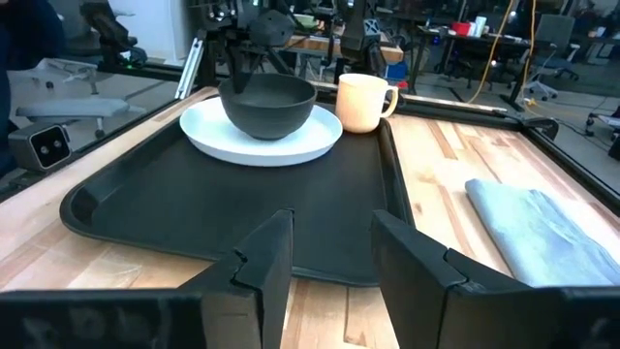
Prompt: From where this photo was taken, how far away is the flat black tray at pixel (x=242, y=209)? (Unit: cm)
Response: 34.9

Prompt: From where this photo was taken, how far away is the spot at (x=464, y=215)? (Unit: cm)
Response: 38.6

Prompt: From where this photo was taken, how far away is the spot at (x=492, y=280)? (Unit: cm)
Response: 6.0

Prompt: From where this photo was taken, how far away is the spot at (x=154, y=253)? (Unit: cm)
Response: 28.4

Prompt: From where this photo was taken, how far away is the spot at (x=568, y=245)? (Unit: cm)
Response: 33.3

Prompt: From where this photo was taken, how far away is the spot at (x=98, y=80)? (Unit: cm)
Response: 256.9

